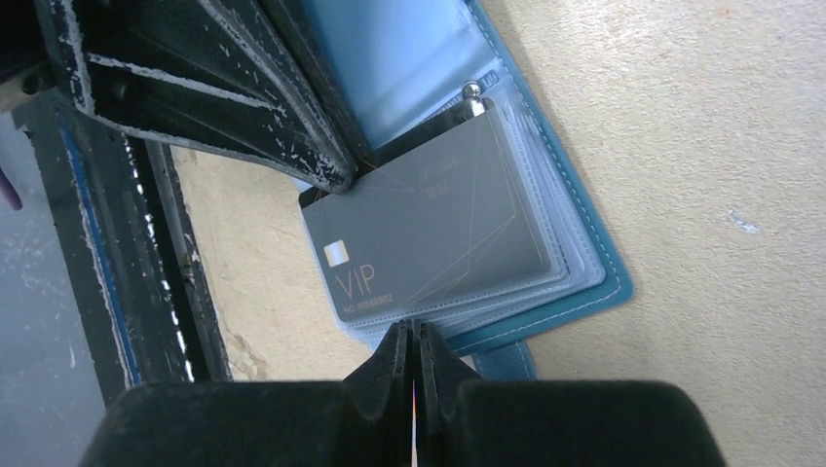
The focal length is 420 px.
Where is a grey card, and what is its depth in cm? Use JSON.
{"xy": [426, 238], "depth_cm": 14.1}
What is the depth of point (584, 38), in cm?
12.2
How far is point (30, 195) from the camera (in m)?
0.310
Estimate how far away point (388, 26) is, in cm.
14.3
